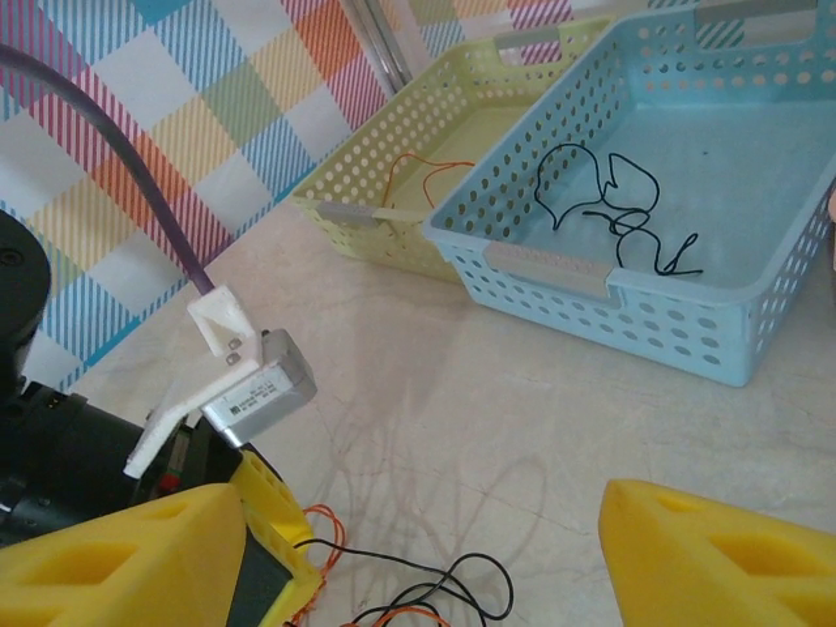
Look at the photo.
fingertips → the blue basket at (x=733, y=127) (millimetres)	447
